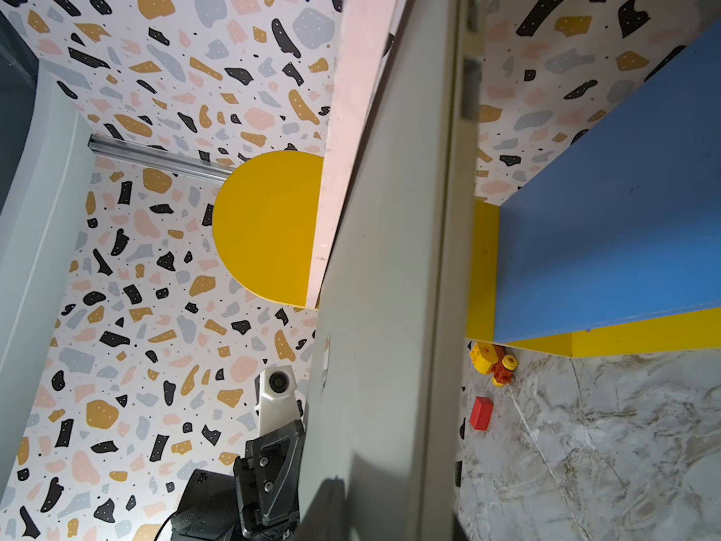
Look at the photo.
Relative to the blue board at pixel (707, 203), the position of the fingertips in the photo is lower.
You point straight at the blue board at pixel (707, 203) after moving 227 millimeters to the right and 39 millimeters up.
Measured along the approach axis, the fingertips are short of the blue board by 182 millimeters.
